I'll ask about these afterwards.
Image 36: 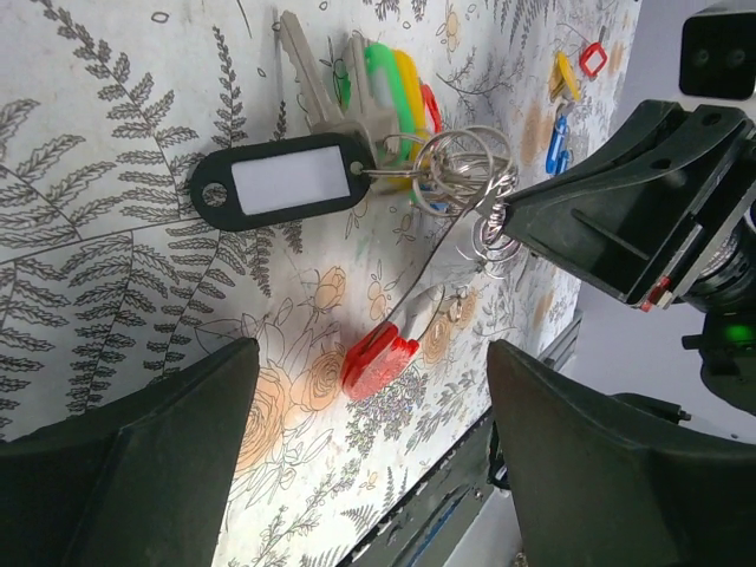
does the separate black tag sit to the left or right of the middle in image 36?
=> left
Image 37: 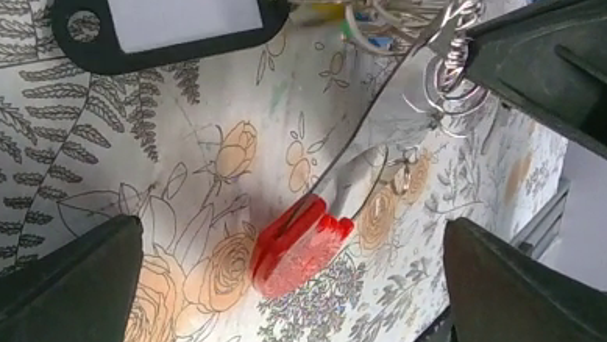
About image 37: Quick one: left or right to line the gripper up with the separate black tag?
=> left
